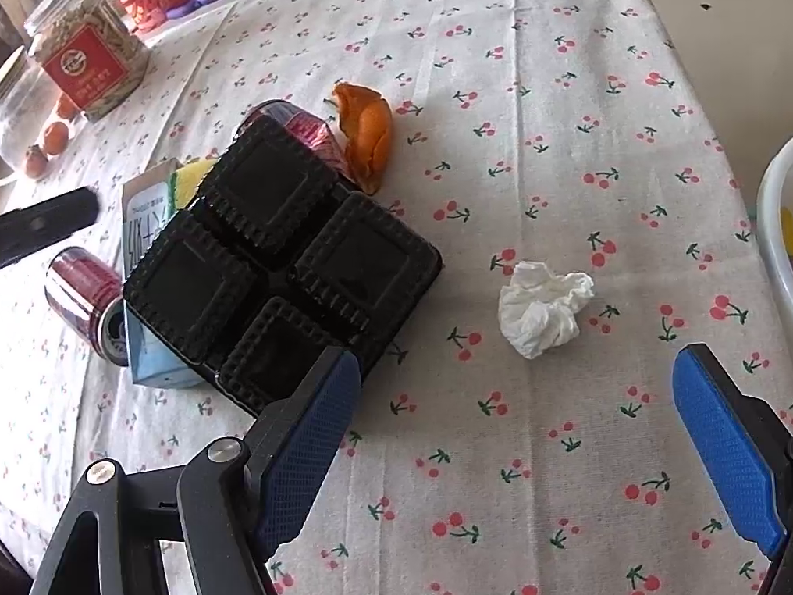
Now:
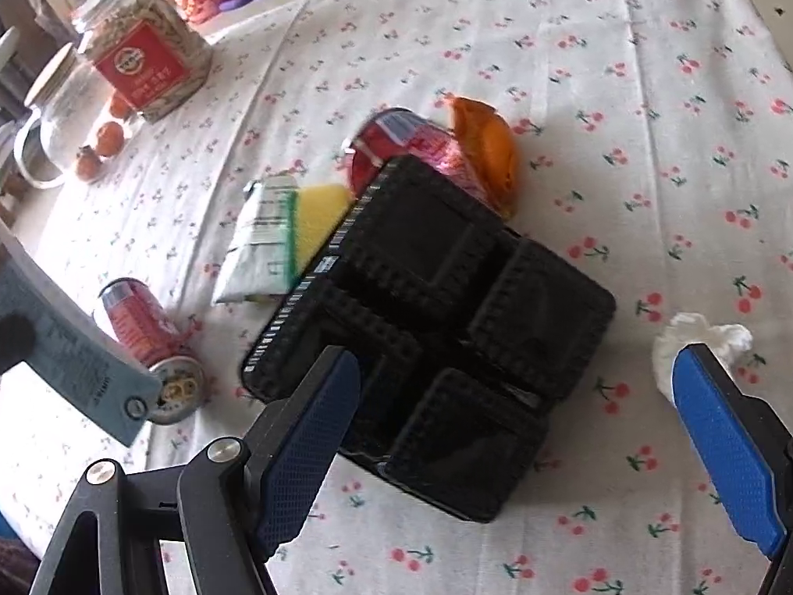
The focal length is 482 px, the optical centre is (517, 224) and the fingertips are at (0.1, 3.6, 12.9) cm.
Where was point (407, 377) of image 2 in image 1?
[240, 302]
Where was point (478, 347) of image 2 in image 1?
[301, 281]
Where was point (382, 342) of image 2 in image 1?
[223, 267]
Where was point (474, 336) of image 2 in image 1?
[300, 271]
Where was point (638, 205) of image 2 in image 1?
[500, 171]
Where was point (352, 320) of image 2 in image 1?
[203, 248]
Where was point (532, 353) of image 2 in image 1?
[351, 290]
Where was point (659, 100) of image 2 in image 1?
[531, 77]
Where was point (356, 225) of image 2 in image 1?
[214, 172]
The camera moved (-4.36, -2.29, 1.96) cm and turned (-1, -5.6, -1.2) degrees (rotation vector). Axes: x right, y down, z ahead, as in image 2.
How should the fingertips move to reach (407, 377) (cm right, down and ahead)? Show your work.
Same point in image 1: (240, 302)
Lens distortion: too large to triangulate
Estimated depth ≈ 15.5 cm
Right of the camera ≈ -3.8 cm
Down from the camera ≈ 5.2 cm
From the fingertips = (right, down, depth) - fingertips = (-3.8, 5.2, 15.5) - (0.1, 3.6, 12.9) = (-3.9, 1.6, 2.6) cm
Between the fingers? no
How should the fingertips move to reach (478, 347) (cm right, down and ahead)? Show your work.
Same point in image 1: (301, 281)
Lens distortion: too large to triangulate
Estimated depth ≈ 16.4 cm
Right of the camera = (x - centre x) · depth / focal length = (478 - 517) · 16.4 / 482 = -1.3 cm
Down from the camera = (y - centre y) · depth / focal length = (347 - 224) · 16.4 / 482 = 4.2 cm
From the fingertips = (right, down, depth) - fingertips = (-1.3, 4.2, 16.4) - (0.1, 3.6, 12.9) = (-1.4, 0.6, 3.5) cm
Between the fingers? no
